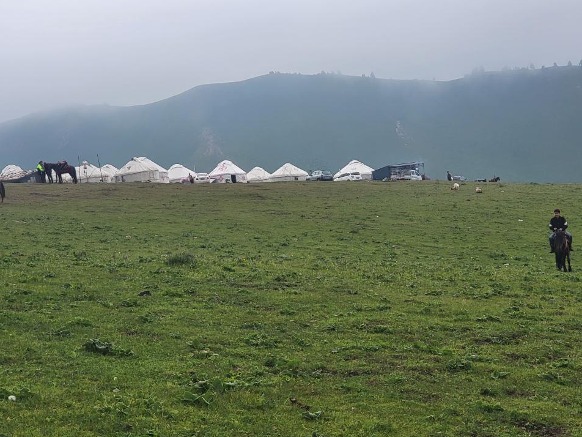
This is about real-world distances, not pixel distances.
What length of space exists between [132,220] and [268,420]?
26.9m

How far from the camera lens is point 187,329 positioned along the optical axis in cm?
1243

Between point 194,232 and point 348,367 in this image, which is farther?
point 194,232

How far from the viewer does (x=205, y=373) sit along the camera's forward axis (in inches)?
387

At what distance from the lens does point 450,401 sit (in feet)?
30.5

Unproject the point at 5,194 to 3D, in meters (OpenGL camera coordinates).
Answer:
(-19.45, 1.64, -42.56)

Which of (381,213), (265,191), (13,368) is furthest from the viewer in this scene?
(265,191)

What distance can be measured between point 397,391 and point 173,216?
27672 mm

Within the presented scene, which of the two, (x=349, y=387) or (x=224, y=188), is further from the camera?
(x=224, y=188)

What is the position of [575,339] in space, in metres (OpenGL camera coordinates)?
(5.70, -2.43, -12.60)

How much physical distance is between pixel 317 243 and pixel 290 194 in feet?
69.4

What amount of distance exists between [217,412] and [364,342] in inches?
171

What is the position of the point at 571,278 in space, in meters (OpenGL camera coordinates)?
(8.92, -1.90, -19.99)

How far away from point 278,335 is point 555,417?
17.6 ft

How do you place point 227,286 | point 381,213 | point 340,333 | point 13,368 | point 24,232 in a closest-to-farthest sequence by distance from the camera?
point 13,368 < point 340,333 < point 227,286 < point 24,232 < point 381,213

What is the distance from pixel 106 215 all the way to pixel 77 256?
49.9 ft

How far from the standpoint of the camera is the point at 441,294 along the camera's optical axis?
16934 millimetres

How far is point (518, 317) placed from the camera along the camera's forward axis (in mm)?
14488

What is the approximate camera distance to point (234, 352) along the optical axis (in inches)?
437

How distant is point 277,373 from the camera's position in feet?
33.4

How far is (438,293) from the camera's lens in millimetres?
17012

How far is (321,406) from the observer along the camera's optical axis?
890 cm

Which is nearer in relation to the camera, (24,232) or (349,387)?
(349,387)
